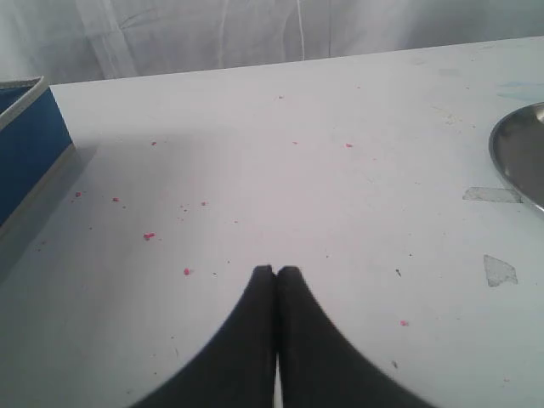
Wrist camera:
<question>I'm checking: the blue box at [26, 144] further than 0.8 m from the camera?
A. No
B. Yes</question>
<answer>A</answer>
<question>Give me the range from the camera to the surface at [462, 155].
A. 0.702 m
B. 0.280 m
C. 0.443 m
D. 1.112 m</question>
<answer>C</answer>
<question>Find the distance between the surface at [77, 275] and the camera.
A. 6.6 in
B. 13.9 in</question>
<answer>B</answer>
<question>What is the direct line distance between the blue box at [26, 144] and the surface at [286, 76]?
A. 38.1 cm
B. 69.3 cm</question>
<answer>A</answer>
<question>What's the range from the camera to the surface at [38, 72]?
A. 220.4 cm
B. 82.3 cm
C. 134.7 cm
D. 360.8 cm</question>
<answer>B</answer>
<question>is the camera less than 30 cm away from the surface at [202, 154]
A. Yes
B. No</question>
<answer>B</answer>
